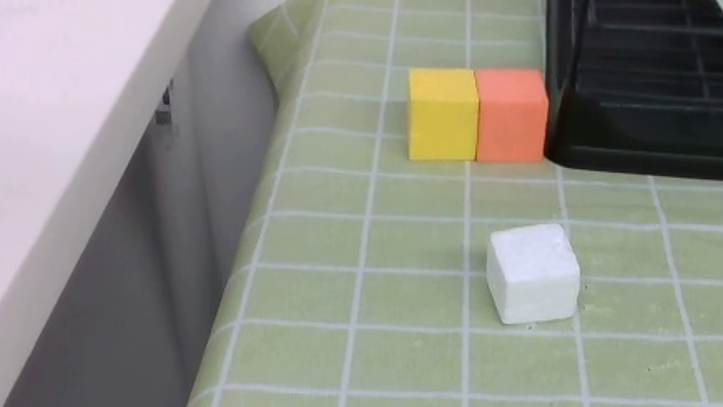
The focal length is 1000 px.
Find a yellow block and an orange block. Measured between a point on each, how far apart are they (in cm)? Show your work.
Yellow block: pixel (442, 97), depth ~ 52.9 cm
Orange block: pixel (512, 98), depth ~ 53.2 cm
Difference across the image ~ 3.7 cm
Depth difference = 53.2 - 52.9 = 0.3 cm
Distance = sqrt(difference across the image**2 + depth difference**2) = sqrt(3.7**2 + 0.3**2) = 3.7 cm
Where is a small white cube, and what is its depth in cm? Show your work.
Pixel: (532, 263)
Edge pixels: (527, 226), (540, 321)
Size in the image = sqrt((540 - 527)**2 + (321 - 226)**2) = 96 px
True size ~ 4.4 cm
Distance = focal length * true size / size in the image = 1000 * 4.4 / 96 = 45.8 cm
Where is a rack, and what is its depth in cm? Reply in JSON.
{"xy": [665, 88], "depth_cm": 57.7}
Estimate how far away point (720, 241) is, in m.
0.509
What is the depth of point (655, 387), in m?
0.426
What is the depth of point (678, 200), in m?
0.536
